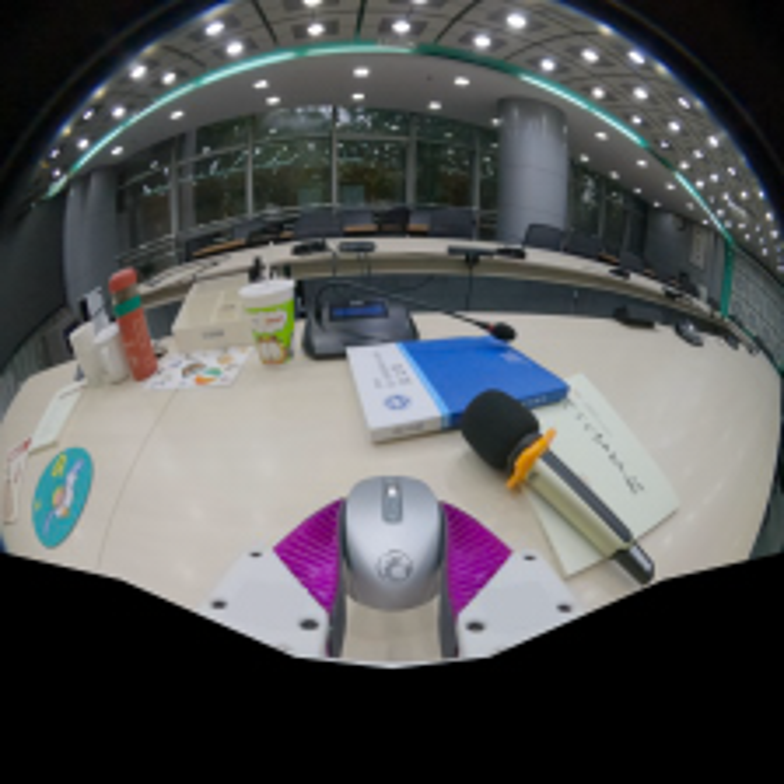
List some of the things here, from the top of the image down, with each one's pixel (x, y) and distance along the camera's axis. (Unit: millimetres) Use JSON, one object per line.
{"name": "green and white cup", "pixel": [267, 306], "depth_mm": 423}
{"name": "beige box", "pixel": [211, 316], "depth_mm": 554}
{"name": "black conference microphone", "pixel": [502, 330], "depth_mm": 499}
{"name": "sticker sheet", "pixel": [197, 369], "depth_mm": 489}
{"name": "blue and white book", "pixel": [414, 386], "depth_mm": 402}
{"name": "black conference microphone", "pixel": [498, 428], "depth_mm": 279}

